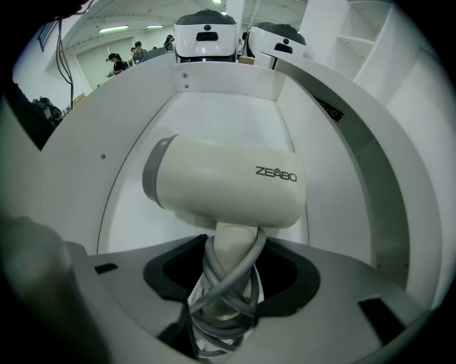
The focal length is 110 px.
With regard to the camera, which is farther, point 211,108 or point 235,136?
point 211,108

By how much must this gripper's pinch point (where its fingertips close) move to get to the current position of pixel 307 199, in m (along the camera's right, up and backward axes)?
(0.111, 0.029, -0.016)

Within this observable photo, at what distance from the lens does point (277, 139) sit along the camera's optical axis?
0.586 ft

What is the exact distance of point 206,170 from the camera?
72 millimetres

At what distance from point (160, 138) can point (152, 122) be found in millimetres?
63

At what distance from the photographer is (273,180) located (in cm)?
7.1

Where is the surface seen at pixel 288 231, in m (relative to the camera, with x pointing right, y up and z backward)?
(0.076, -0.064, -0.120)

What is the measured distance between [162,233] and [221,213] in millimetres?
90

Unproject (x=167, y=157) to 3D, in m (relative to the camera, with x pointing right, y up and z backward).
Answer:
(-0.048, 0.018, -0.075)

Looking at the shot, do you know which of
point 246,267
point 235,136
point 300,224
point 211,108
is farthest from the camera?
point 211,108

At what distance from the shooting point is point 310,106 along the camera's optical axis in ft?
0.36

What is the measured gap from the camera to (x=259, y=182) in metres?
0.07

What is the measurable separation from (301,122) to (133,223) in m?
0.28

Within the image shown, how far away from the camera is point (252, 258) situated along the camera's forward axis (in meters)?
0.07

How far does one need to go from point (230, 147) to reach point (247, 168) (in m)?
0.02

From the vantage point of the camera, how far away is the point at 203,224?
117 millimetres

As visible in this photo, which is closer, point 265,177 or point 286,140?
point 265,177

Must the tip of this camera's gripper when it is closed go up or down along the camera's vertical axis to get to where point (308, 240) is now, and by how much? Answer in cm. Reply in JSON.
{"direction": "down", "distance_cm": 2.1}

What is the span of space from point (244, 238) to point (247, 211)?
0.03 metres

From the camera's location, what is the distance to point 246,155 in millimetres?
75

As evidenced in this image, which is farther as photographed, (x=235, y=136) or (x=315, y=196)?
(x=235, y=136)

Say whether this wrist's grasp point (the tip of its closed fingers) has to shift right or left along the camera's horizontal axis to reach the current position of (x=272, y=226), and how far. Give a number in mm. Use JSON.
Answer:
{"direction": "right", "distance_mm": 43}

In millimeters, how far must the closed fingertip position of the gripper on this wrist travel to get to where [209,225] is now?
19

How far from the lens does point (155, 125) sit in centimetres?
17.9

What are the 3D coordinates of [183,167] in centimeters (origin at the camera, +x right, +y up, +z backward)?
(-3.3, 0.9, -7.3)

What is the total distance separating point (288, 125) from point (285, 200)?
192mm

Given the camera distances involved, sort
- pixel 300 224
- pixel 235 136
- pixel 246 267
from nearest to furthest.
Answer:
pixel 246 267, pixel 300 224, pixel 235 136
